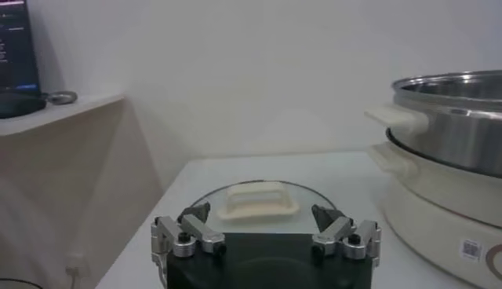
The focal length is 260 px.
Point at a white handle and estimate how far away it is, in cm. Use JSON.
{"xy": [406, 120], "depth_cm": 29.5}
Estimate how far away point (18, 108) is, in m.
0.47
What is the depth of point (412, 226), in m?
0.35
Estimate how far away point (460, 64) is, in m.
0.63
